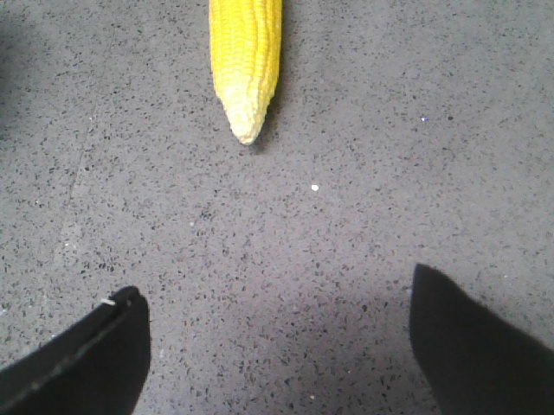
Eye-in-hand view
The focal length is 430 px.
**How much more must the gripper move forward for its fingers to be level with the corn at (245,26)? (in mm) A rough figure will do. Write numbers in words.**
One hundred eighty-five millimetres

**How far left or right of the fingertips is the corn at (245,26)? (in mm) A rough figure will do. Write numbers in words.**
Left: twenty-two millimetres

